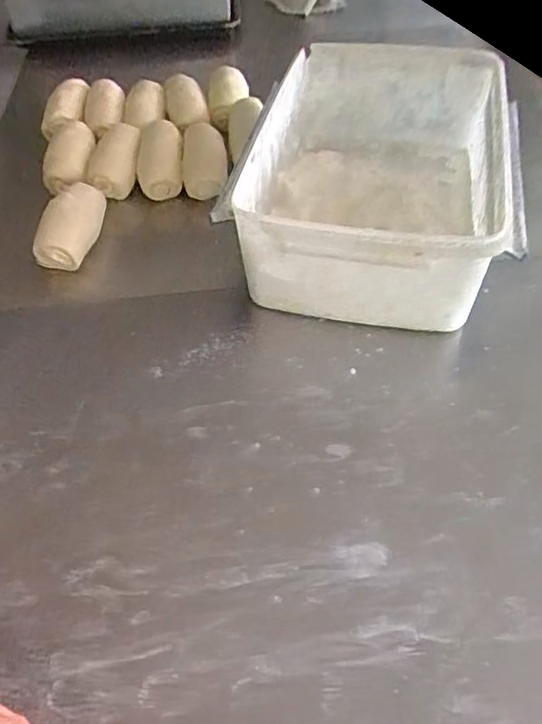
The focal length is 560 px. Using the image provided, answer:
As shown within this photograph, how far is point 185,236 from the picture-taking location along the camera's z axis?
65.6cm

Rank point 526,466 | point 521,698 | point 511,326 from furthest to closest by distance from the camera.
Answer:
1. point 511,326
2. point 526,466
3. point 521,698

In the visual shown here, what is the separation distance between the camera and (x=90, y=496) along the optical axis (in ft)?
1.411

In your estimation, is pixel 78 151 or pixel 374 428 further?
pixel 78 151

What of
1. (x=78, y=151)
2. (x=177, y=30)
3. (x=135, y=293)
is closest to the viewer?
(x=135, y=293)

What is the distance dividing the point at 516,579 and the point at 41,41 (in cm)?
111.6

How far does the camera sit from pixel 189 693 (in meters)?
0.343

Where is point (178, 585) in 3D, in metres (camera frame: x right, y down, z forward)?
(-0.063, 0.153, 0.385)

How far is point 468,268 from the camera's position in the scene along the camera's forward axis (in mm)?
448

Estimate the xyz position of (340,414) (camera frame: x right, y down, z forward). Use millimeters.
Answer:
(58, 44, 470)

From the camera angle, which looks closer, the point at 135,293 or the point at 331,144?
the point at 135,293

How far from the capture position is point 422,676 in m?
0.345

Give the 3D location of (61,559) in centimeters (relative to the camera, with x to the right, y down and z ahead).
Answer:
(-14.9, 14.1, 40.1)

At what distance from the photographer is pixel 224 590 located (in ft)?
1.255

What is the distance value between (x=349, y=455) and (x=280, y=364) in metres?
0.109

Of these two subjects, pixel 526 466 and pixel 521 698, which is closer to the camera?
pixel 521 698

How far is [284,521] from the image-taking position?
41.1cm

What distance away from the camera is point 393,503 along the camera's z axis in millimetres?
417

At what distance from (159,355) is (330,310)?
6.46 inches

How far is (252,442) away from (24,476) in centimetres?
18.3

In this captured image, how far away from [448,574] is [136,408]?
0.917 ft

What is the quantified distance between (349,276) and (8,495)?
323 millimetres

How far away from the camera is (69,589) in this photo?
1.272ft
